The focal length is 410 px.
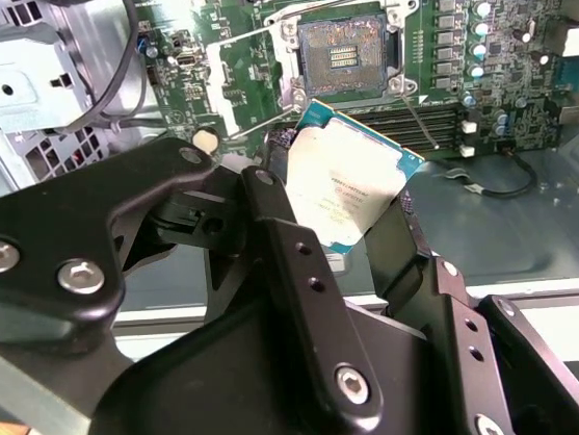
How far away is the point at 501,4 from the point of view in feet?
0.85

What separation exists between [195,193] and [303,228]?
30mm

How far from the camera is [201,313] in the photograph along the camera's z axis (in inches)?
8.98

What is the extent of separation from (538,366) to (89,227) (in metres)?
0.10

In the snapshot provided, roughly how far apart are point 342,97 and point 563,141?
0.17m

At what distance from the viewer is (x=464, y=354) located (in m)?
0.08

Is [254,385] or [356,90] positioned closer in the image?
[254,385]

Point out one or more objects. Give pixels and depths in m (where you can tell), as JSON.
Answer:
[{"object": "thin wire lever", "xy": [272, 120]}, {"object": "cpu", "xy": [344, 184], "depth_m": 0.144}]

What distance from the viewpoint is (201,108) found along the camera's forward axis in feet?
1.03

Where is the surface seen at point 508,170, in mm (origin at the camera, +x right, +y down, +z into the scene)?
(167, -36, 306)

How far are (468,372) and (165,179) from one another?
7.6 cm

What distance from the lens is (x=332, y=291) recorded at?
8.0 centimetres

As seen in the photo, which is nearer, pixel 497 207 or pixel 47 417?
pixel 47 417

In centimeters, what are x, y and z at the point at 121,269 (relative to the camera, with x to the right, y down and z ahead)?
(-2.9, 0.9, 7.2)

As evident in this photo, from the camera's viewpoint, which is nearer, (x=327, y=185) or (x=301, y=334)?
(x=301, y=334)

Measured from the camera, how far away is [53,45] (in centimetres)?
21.5

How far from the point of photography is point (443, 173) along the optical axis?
0.32m

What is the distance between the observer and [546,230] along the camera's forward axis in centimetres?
24.7
